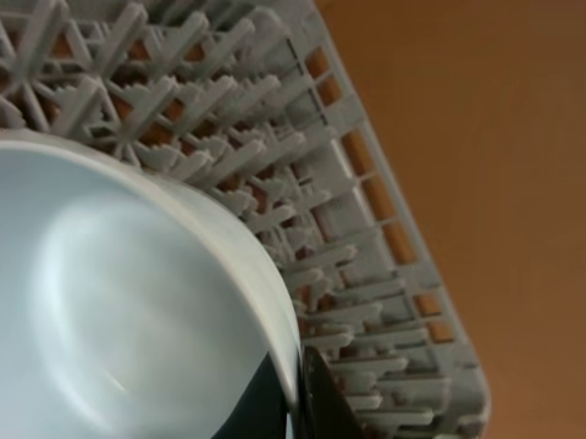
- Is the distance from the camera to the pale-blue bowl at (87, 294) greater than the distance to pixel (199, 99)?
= no
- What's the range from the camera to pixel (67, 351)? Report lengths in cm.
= 14.0
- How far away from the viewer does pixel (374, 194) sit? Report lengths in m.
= 0.434
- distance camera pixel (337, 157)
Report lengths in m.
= 0.430
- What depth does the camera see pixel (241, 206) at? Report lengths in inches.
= 13.7
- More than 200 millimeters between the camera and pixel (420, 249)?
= yes
